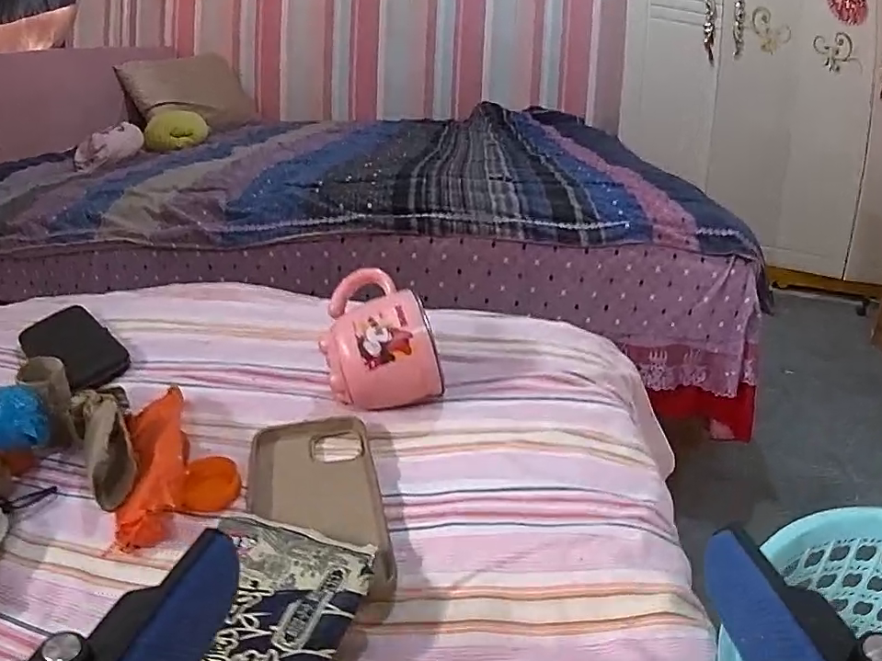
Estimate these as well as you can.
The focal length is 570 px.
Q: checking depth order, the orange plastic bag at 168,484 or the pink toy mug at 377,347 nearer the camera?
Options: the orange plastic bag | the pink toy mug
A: the orange plastic bag
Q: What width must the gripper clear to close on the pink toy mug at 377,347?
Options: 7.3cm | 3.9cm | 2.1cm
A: 7.3cm
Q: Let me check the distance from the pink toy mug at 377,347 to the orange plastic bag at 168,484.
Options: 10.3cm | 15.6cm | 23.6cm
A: 15.6cm
